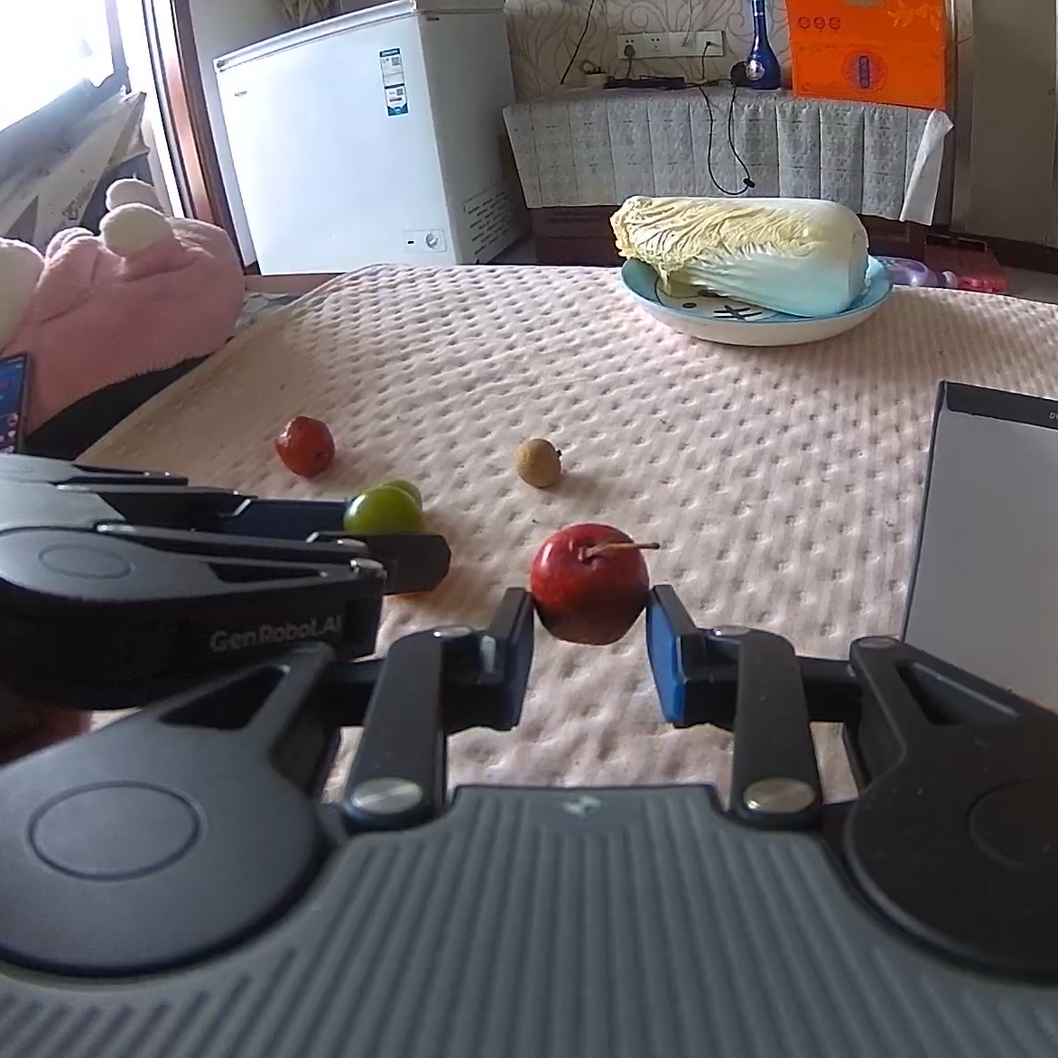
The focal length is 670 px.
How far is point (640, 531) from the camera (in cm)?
29.8
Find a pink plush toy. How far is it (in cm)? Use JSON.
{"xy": [150, 293], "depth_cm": 43.8}
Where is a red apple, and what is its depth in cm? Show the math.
Position in the image: (586, 579)
Edge pixels: (577, 643), (601, 524)
Span in the image = sqrt((601 - 577)^2 + (643 - 524)^2) = 121 px
Physical span: about 2.7 cm
Depth = focal length * physical span / span in the image = 670 * 2.7 / 121 = 15.0 cm
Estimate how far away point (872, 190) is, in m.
1.515
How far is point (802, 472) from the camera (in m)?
0.319
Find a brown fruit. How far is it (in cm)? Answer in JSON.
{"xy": [536, 460], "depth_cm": 32.5}
